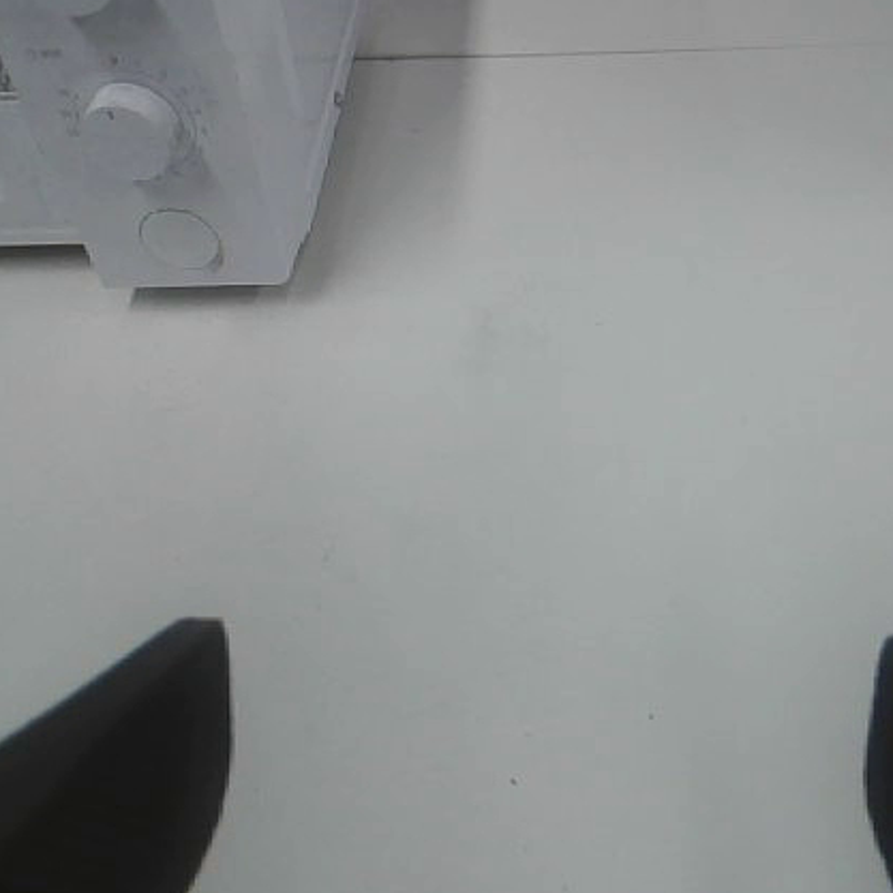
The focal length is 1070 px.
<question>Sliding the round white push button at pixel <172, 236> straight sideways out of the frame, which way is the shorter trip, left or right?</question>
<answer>Left.</answer>
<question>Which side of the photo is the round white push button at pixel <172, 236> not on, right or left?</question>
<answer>Right.</answer>
